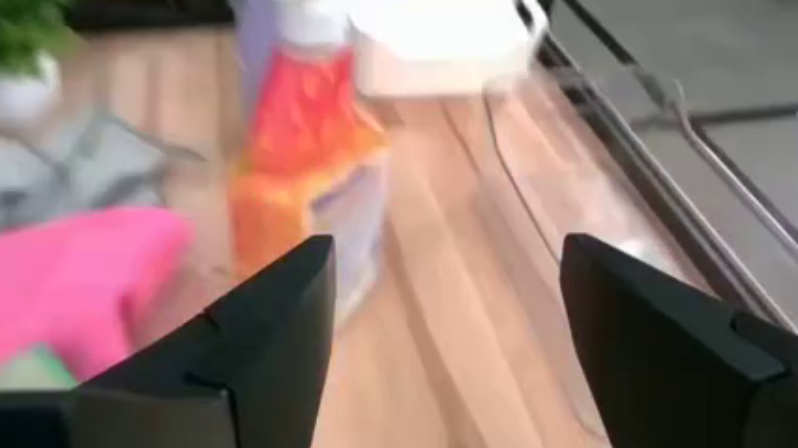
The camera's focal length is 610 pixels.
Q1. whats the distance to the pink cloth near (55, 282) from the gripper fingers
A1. 34.0 centimeters

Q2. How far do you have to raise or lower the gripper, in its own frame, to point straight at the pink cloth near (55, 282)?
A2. down 14.0 centimeters

